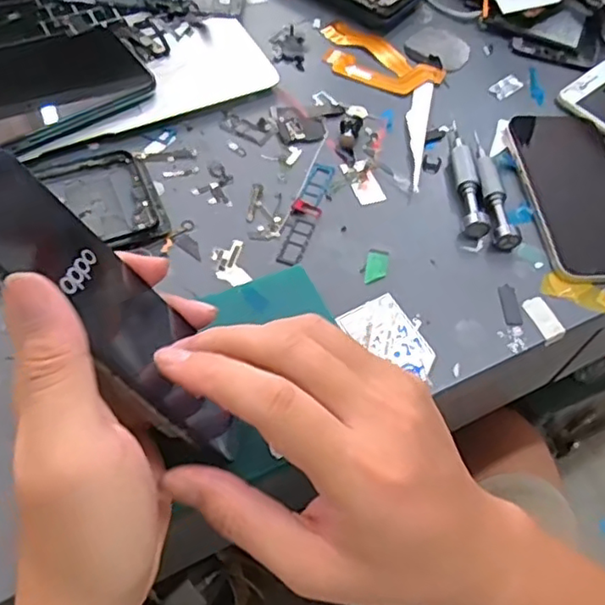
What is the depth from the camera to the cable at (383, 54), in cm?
50.8
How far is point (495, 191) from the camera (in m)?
0.425
